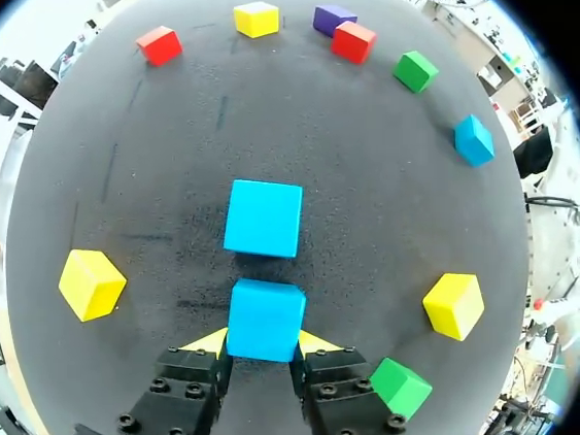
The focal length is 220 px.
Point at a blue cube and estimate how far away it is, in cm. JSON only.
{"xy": [267, 310], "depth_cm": 8.3}
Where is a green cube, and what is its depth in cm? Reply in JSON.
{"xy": [402, 389], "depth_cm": 8.0}
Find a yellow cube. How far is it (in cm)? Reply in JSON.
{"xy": [91, 286], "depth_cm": 8.9}
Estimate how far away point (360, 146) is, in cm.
11.8
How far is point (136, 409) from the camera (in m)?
0.05
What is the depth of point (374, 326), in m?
0.11
